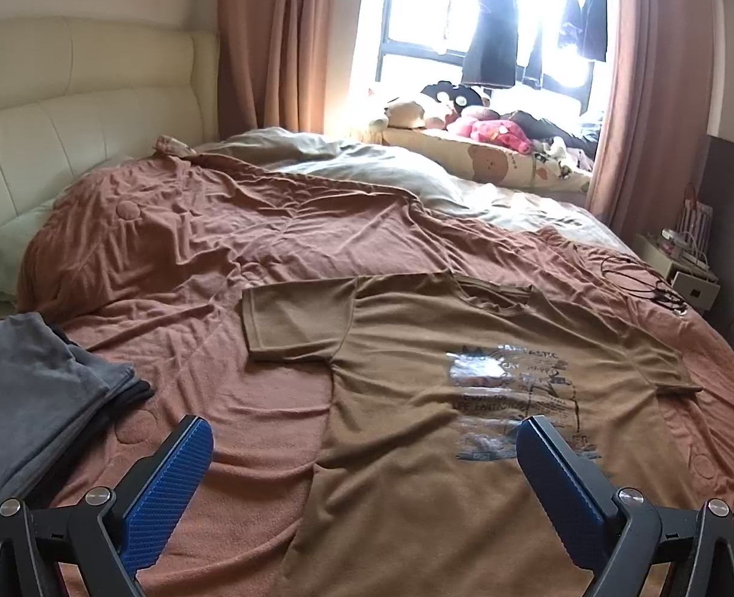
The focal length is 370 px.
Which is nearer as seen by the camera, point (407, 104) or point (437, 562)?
point (437, 562)

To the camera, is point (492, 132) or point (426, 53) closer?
point (492, 132)

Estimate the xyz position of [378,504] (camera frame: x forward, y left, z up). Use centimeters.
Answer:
(30.3, -1.1, -19.0)

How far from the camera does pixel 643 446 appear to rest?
370 mm

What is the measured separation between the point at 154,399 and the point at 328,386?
0.220 metres

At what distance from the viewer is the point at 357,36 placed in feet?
4.525

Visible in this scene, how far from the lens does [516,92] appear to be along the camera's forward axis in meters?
1.907

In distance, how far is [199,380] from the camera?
42.2cm

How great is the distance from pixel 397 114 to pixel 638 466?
5.409 feet

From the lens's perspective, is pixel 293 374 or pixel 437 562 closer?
pixel 437 562

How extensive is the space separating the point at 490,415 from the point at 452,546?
0.190 meters

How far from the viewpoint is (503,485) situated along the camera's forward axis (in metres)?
0.328

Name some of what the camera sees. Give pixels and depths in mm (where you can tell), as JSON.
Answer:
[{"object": "brown T-shirt", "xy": [448, 468], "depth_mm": 348}, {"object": "cream headboard", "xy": [2, 165]}]

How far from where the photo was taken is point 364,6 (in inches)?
52.38

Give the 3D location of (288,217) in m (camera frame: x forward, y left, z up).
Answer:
(0.898, 0.198, 0.205)

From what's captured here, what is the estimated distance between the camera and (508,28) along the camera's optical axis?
5.040ft

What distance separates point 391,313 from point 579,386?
1.074 feet

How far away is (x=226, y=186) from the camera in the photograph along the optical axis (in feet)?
2.950
